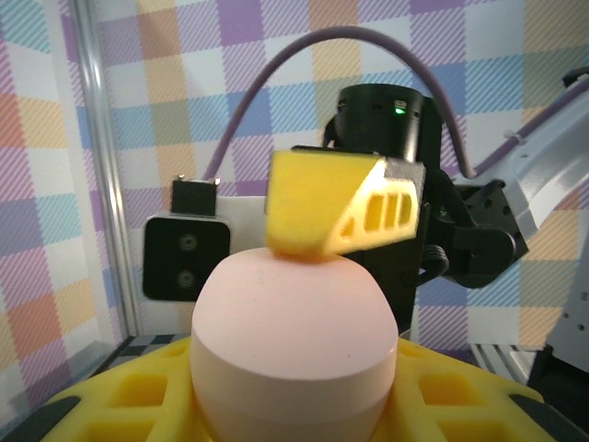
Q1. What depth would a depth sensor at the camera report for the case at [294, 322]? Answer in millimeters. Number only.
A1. 63

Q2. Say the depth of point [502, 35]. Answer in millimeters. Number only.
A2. 592

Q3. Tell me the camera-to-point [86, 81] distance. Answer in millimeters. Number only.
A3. 750

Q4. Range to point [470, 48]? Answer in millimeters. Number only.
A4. 606

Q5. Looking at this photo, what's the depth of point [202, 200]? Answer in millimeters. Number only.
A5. 180

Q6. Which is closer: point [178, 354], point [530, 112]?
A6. point [178, 354]

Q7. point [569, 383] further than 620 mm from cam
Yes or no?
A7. No

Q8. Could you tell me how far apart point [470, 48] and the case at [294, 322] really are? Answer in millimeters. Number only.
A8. 696

